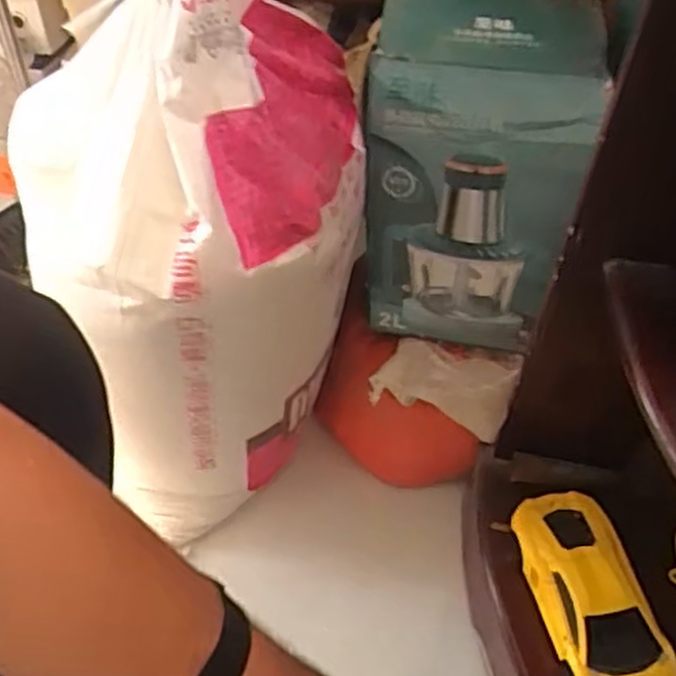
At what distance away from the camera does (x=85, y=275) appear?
1.784 feet

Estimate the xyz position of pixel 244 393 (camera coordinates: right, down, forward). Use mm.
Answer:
(-80, 47, 655)

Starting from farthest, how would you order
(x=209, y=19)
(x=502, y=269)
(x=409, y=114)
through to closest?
1. (x=502, y=269)
2. (x=409, y=114)
3. (x=209, y=19)

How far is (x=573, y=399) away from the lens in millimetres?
740

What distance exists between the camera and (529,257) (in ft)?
2.167

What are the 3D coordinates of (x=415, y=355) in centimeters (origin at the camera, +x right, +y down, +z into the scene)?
(7.4, 1.6, 73.3)

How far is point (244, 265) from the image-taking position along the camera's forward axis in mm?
526

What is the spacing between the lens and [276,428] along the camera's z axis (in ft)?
2.444

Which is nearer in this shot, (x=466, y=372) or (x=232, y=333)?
(x=232, y=333)

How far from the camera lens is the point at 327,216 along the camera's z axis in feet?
1.878

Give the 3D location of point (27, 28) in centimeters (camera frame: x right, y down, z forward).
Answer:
(-38.1, -38.0, 93.2)

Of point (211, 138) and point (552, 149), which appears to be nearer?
point (211, 138)

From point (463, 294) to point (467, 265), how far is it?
34 mm

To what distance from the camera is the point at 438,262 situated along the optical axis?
0.695 metres

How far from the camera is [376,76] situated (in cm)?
59.9

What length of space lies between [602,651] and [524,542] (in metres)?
0.105

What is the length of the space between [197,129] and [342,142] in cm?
13.1

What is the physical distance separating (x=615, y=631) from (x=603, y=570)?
4.6cm

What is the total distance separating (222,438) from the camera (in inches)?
27.73

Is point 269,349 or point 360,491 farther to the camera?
point 360,491

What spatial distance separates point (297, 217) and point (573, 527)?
0.357 m

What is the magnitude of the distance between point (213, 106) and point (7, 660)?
36.5cm

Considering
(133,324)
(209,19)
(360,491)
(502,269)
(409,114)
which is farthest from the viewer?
(360,491)
